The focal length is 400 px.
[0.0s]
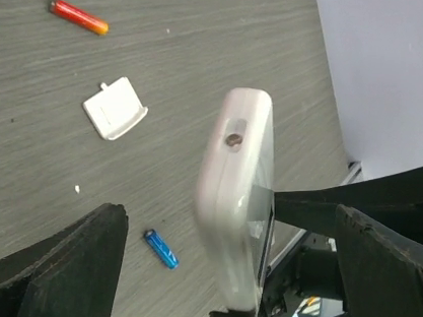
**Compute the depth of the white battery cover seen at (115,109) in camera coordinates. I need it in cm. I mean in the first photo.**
about 32 cm

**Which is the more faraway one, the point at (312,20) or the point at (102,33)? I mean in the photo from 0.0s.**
the point at (312,20)

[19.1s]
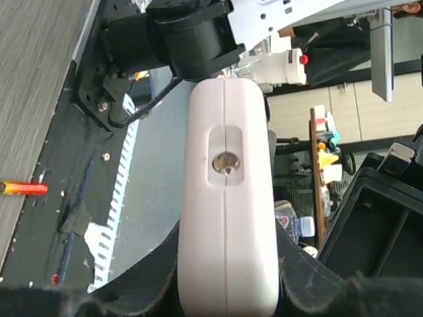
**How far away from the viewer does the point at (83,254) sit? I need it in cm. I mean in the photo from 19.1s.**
about 39 cm

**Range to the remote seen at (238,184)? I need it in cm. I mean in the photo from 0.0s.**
about 11 cm

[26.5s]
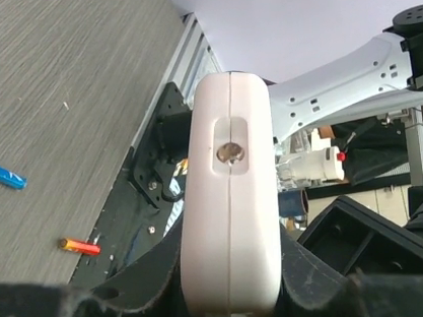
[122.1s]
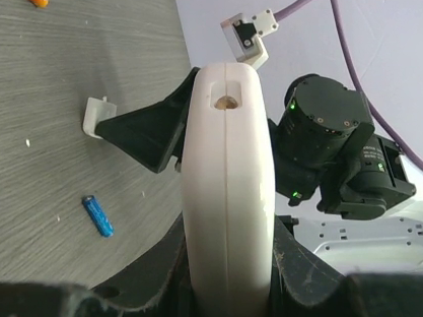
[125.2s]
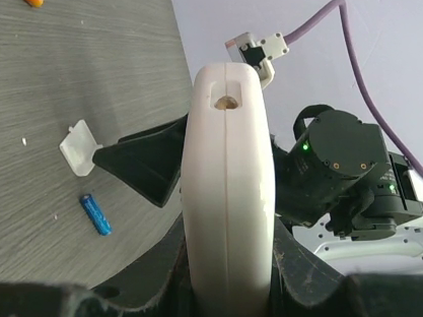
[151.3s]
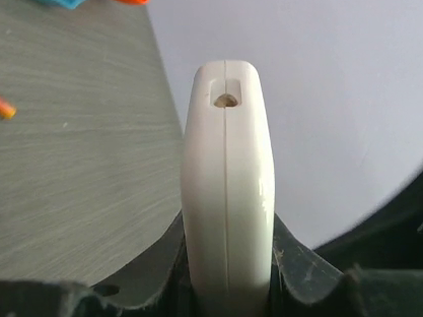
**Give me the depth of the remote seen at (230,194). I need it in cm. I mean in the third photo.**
about 7 cm

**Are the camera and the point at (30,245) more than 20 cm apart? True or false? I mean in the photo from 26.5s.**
true

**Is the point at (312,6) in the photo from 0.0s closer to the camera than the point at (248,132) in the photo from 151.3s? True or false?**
false

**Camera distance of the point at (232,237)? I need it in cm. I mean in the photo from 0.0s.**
about 12 cm

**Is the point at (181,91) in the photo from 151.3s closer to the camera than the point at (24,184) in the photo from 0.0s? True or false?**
false

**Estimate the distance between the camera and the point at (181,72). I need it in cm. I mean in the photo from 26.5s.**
about 67 cm

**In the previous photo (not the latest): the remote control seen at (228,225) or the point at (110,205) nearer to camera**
the remote control seen at (228,225)

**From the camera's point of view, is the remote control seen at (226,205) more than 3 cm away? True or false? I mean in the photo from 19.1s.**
true

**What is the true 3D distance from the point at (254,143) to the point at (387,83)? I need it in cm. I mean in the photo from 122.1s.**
about 76 cm

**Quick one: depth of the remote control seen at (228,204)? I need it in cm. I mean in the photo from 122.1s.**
about 7 cm

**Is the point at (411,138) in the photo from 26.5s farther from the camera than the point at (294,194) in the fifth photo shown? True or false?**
true

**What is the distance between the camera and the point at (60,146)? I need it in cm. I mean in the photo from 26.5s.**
about 39 cm

